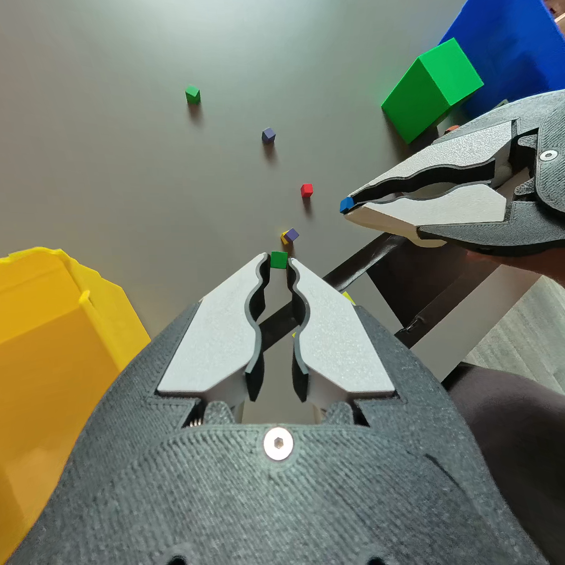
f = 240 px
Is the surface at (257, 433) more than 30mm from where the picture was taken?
Yes
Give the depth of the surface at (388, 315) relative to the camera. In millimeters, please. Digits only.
269
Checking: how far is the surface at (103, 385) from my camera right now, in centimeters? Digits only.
19.7
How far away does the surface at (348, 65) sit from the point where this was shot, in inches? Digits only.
11.6
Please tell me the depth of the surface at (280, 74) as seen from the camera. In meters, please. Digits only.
0.272
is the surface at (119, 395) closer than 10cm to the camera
Yes
